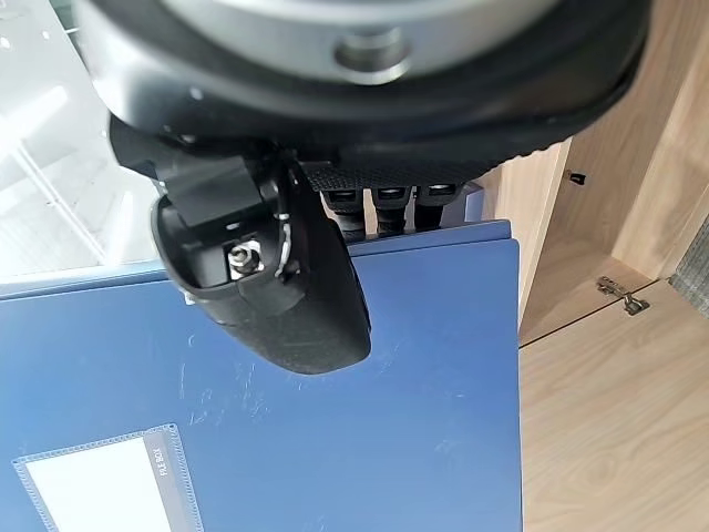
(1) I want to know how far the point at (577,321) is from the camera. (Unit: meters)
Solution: 0.648 meters
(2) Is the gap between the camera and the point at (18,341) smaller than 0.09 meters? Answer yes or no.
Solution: no
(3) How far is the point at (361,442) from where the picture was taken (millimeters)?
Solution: 169 millimeters
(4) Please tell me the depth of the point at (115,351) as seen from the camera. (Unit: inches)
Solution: 5.2 inches
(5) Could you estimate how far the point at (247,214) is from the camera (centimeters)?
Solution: 6.0 centimeters
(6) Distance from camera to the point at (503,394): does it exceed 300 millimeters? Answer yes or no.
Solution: no
